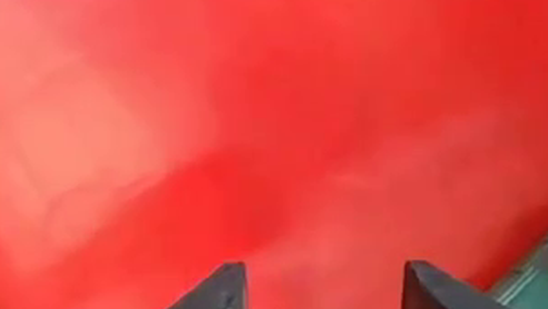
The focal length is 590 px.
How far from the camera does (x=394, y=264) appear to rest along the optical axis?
0.233m

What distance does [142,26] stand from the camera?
224mm

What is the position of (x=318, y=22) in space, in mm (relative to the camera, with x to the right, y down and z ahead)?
(18, -52, 236)

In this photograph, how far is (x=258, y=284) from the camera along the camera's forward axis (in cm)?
22.2

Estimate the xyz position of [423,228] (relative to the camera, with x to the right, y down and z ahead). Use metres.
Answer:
(0.060, 0.030, 0.236)

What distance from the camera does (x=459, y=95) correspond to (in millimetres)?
244

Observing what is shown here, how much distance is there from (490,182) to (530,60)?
0.181 feet

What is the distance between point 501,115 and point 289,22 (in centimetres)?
9.6

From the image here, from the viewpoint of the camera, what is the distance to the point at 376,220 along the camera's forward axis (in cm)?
23.3

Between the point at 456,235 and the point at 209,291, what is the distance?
0.172m

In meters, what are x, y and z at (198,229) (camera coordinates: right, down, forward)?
(-0.028, 0.028, 0.221)

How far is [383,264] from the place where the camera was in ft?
0.761

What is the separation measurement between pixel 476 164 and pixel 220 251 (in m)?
0.110

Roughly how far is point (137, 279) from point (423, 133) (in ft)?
0.413

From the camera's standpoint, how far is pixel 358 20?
0.784ft

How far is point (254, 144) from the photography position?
0.747 ft

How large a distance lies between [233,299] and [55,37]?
0.539ft

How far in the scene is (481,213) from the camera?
241mm
